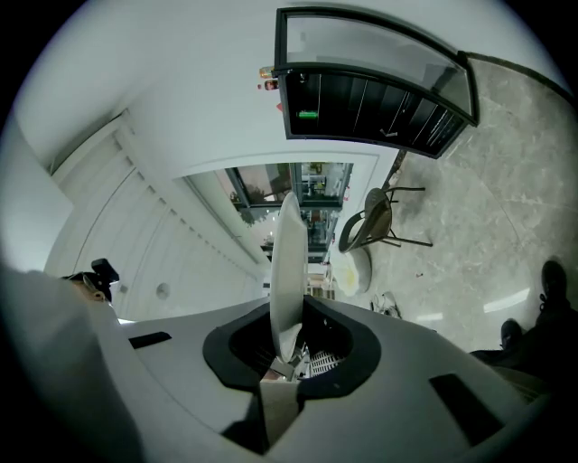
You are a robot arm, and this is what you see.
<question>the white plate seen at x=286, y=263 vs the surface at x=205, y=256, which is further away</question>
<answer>the surface at x=205, y=256</answer>
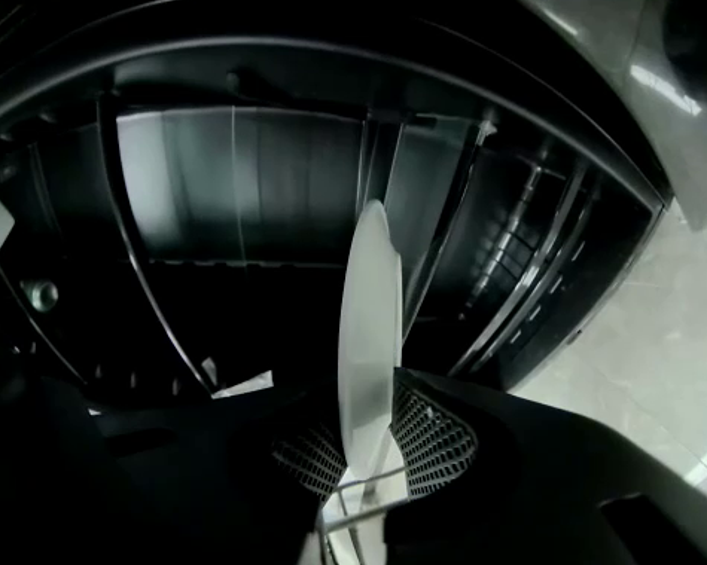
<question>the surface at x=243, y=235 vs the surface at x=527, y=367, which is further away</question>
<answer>the surface at x=243, y=235</answer>
